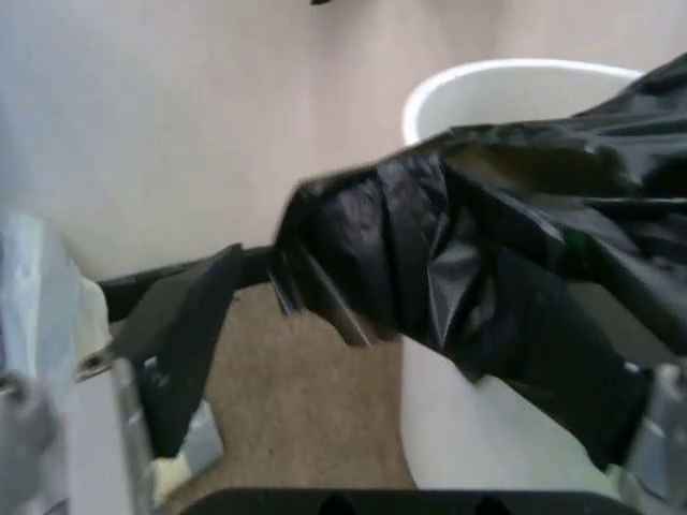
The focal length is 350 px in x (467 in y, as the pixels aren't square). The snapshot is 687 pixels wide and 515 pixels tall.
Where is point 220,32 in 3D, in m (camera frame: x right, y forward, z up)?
(-0.129, 0.374, 0.183)

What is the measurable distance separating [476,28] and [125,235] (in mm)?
497

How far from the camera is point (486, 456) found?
224mm

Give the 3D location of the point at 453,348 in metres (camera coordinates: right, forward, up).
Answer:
(0.043, 0.132, -0.025)

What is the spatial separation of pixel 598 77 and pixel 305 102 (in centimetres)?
30.1

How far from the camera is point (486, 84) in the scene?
12.31 inches

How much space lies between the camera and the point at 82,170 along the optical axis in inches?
15.71

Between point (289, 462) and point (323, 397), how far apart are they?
2.80 inches

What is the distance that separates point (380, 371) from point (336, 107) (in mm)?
260

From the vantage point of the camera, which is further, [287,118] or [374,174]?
[287,118]

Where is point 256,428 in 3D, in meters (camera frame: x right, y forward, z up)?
(-0.097, 0.400, -0.146)

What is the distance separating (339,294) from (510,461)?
143mm

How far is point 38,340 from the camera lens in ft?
0.999

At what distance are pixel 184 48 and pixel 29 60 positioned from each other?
0.468 ft

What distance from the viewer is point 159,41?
0.362 metres

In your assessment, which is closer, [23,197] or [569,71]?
[569,71]

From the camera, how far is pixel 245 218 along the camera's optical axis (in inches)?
19.20

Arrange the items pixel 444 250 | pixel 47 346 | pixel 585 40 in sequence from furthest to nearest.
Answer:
pixel 585 40 > pixel 47 346 > pixel 444 250

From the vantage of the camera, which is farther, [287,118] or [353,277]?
[287,118]

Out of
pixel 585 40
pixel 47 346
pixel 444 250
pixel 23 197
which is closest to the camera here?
pixel 444 250

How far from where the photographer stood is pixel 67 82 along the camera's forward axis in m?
0.357

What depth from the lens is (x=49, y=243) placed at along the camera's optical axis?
379 mm

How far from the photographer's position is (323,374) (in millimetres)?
443
